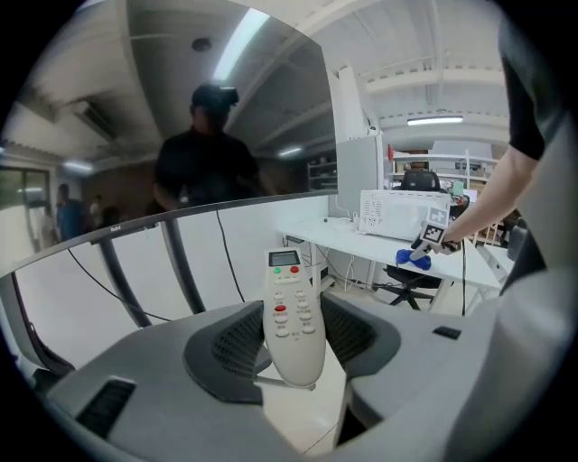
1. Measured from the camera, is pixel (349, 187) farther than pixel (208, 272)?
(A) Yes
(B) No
(A)
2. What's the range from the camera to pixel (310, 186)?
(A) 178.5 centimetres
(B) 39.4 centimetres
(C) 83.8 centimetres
(B)
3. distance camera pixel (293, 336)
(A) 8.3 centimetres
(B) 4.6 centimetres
(A)
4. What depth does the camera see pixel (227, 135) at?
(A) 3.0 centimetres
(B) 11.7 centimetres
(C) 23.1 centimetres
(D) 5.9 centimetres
(C)
